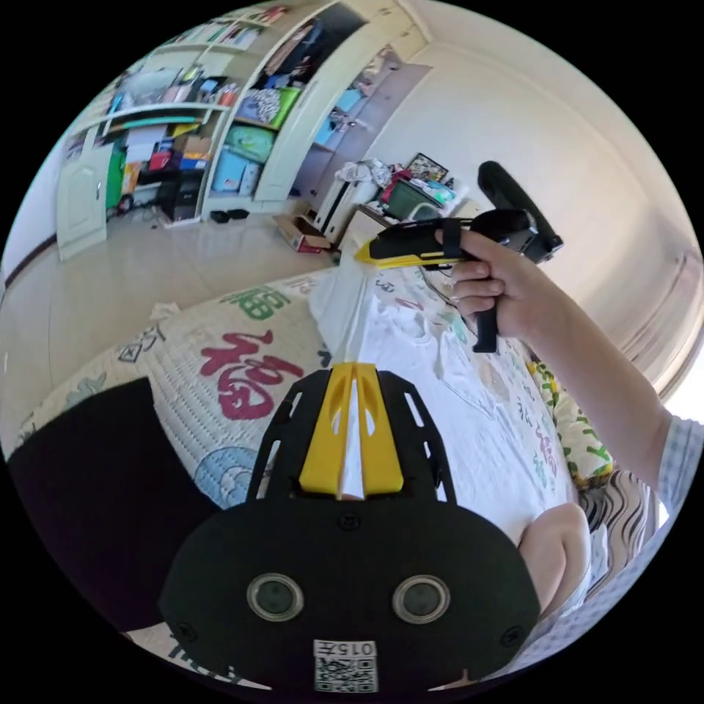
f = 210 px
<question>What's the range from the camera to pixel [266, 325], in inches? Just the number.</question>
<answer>9.6</answer>
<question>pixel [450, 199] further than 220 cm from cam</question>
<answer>No.</answer>
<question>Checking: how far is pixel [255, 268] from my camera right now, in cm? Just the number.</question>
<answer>94.1</answer>
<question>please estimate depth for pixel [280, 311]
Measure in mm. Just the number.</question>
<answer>273</answer>
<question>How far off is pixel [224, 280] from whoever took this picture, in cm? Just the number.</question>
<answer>79.0</answer>
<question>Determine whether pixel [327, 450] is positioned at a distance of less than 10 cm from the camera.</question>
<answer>Yes.</answer>
